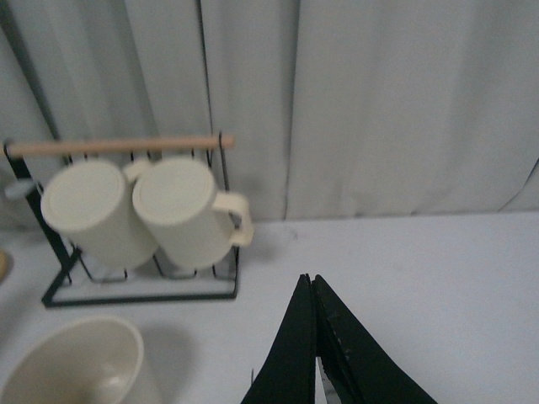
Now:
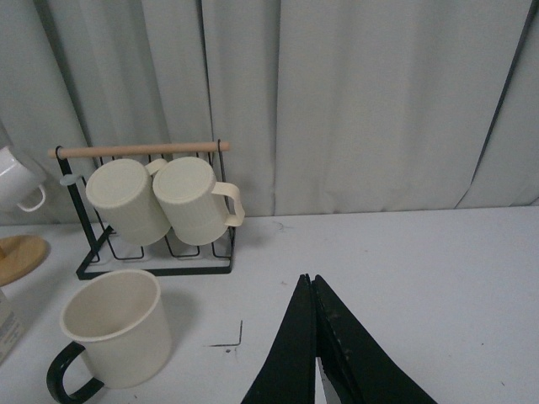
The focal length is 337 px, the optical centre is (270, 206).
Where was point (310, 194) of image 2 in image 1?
[330, 195]
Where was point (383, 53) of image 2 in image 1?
[438, 17]
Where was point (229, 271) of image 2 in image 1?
[234, 297]
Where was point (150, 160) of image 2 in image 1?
[132, 158]
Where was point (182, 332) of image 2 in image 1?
[175, 387]
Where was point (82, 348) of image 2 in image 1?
out of view
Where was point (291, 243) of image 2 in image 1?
[308, 257]
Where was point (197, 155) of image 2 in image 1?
[192, 152]
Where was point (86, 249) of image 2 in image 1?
[55, 268]
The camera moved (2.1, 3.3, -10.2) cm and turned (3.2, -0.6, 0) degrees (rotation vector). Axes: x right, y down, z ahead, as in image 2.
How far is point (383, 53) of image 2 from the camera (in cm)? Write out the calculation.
In image 1: (438, 17)
Lens distortion: small
Corrected for the turn = (438, 17) rotated by (-3.2, 0.6, 0) degrees = (437, 40)
Disparity in x = 437 − 383 = 54 px
Pixels from centre = 437 − 270 = 167 px
Depth = (focal length × move right − pixels from centre × move ahead) / disparity = (337 × 2.1 − 167 × (-10.2)) / 54 = (707.7 − (-1703.4)) / 54 = 2411.1 / 54 = 44.6 cm
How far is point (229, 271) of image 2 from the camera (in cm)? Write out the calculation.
In image 1: (234, 297)
Lens distortion: small
Corrected for the turn = (234, 297) rotated by (-3.2, 0.6, 0) degrees = (237, 317)
Disparity in y = 317 − 271 = 46 px
Pixels from centre = 317 − 206 = 111 px
Depth = (focal length × move down − pixels from centre × move ahead) / disparity = (337 × 3.3 − 111 × (-10.2)) / 46 = (1112.1 − (-1132.2)) / 46 = 2244.3 / 46 = 48.8 cm
